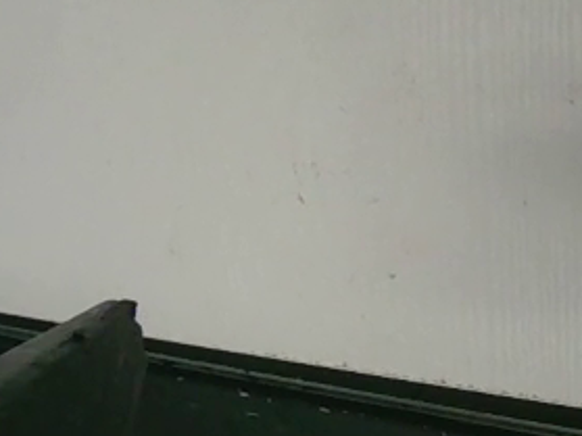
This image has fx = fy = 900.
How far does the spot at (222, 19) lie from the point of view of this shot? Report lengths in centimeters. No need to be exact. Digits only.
37
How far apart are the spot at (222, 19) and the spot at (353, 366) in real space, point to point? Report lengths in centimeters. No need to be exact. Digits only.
15
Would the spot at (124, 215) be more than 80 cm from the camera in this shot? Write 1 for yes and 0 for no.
0
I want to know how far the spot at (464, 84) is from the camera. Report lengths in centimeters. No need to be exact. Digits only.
30
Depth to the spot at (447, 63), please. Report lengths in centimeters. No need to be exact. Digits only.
31
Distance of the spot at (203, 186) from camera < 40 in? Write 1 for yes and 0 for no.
1
